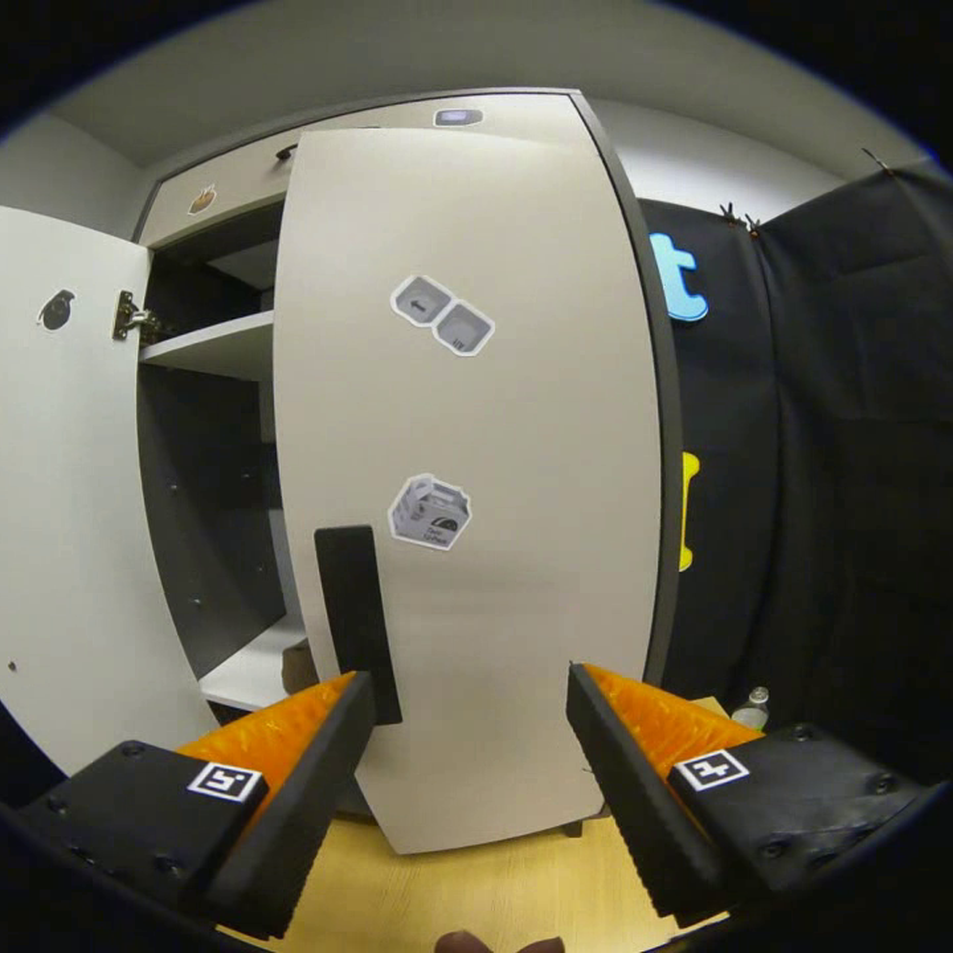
**Question:** Which of the small bottle and the boxy sticker at 432,504 is at the front, depth-wise?
**Answer:** The boxy sticker

**Question:** Not the length, the width: how wide is the boxy sticker at 432,504? Write numbers in words.
**Answer:** Fifty-one millimetres

